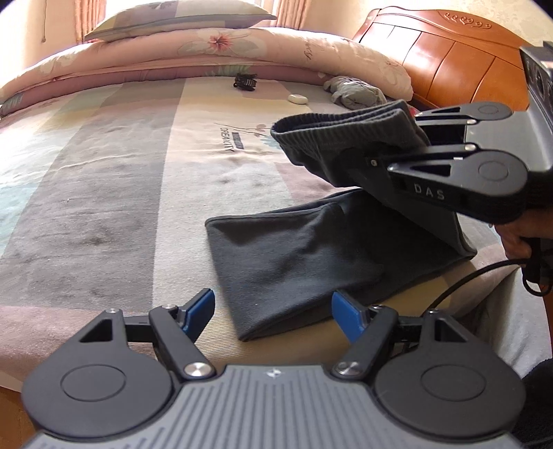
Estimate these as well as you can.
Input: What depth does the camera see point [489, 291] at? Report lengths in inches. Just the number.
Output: 12.7
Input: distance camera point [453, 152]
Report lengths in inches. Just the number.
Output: 4.7
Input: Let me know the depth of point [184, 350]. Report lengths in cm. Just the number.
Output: 6.9
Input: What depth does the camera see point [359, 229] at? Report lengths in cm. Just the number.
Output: 28.2
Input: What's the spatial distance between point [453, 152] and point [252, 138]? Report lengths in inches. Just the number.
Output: 15.6
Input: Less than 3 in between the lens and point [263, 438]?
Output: yes
